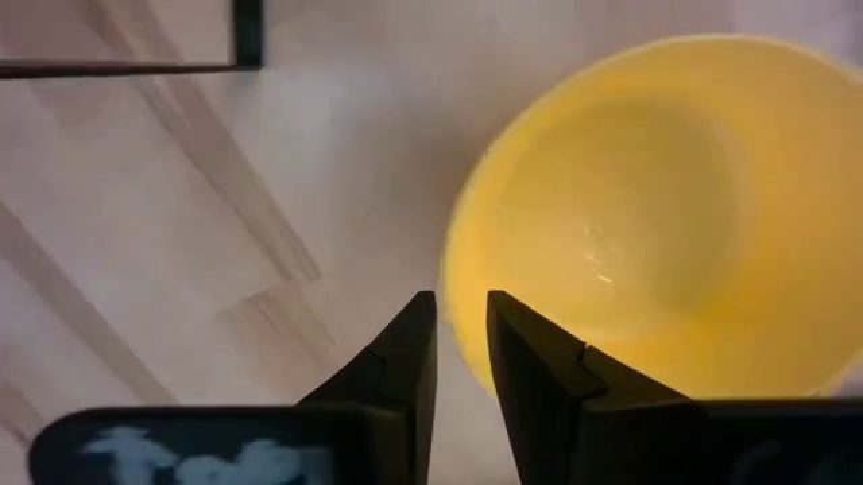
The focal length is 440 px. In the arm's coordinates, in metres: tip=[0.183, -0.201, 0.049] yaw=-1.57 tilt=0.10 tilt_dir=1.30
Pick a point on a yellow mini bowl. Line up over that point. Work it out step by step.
Yellow mini bowl: at (657, 216)
Where the gripper would land: (474, 247)
Gap right in the image ≈ 0.067 m
Gap up in the image ≈ 0.010 m
Image right, in the arm's axes = (cos(yaw), sin(yaw)) = (cos(-1.57), sin(-1.57)) = (0.001, -1.000)
Image up, in the arm's axes = (-sin(yaw), cos(yaw)) = (1.000, 0.001)
Move = gap right · image right + gap up · image up = 0.067 · (0.001, -1.000) + 0.010 · (1.000, 0.001) = (0.010, -0.067) m
Goal = tip + move = (0.183, -0.201) + (0.010, -0.067) = (0.193, -0.268) m
Length of the move = √(0.010² + (-0.067)²) = 0.068 m
Already lined up (within 0.02 m)? 0.068 ≥ 0.02, so no
